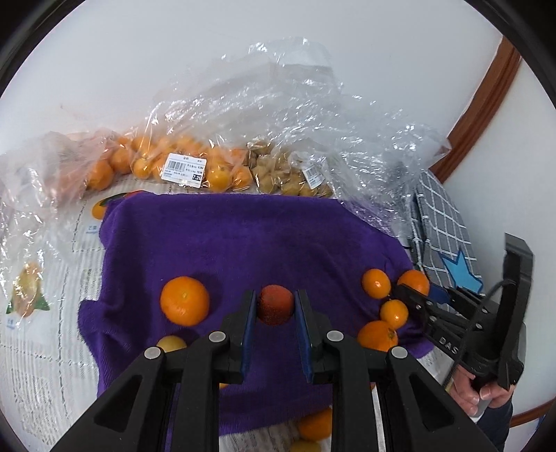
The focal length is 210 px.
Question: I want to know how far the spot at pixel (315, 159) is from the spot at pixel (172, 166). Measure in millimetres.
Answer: approx 188 millimetres

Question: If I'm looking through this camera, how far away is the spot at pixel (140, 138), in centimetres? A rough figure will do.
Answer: The camera is 23 centimetres from the spot at pixel (140, 138).

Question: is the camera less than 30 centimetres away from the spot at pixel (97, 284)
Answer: yes

